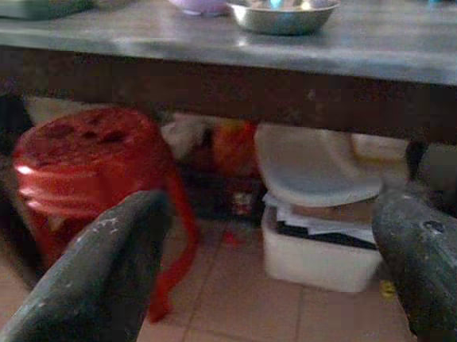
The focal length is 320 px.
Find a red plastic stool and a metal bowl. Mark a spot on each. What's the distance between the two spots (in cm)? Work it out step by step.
Red plastic stool: at (81, 162), depth ≈ 59.6 cm
Metal bowl: at (288, 17), depth ≈ 34.2 cm
Gap across the image ≈ 38.6 cm
Depth gap = 59.6 - 34.2 = 25.4 cm
Straight-line distance = √(gap across the image² + depth gap²) = √(38.6² + 25.4²) = 46.2 cm
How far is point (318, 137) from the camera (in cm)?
96.0
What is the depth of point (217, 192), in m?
1.016
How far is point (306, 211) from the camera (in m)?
0.781
